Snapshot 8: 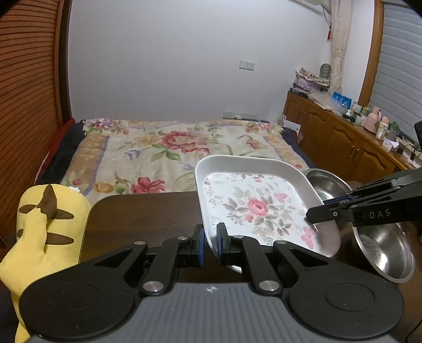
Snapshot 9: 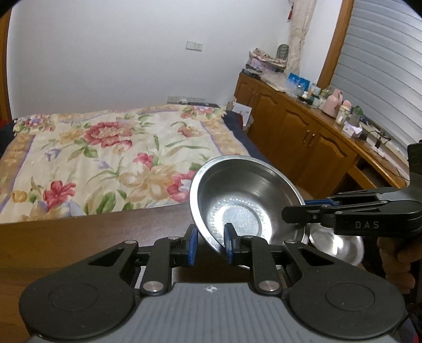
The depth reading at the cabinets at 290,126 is 57.6 inches.
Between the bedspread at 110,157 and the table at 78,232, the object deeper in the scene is the bedspread.
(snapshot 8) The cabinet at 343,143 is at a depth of 55.3 inches.
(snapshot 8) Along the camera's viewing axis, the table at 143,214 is 11.7 inches out.
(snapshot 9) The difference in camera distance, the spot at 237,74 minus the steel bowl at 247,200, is 68.4 inches.
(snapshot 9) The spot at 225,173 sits 8.6 inches from the camera.
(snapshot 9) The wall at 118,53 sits 52.8 inches from the camera.
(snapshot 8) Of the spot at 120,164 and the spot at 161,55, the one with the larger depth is the spot at 161,55.
